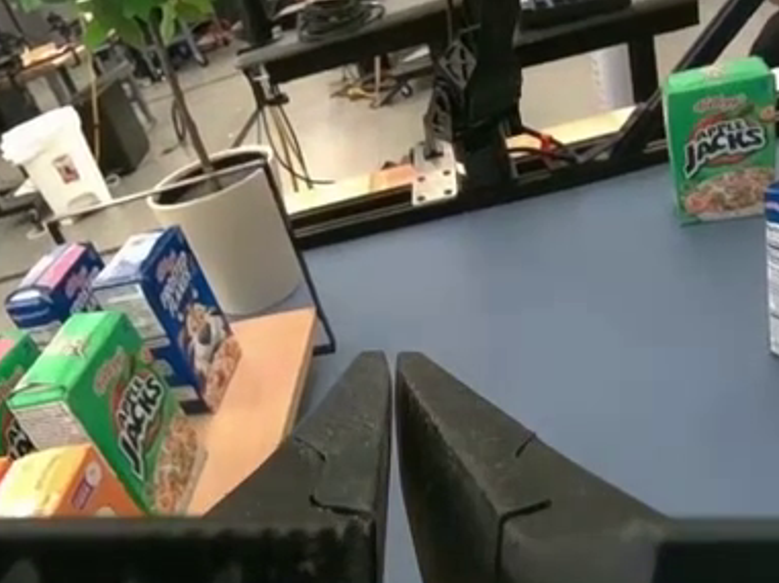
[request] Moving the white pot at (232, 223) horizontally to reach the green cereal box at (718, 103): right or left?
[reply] right
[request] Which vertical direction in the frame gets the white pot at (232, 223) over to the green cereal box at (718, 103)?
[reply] up
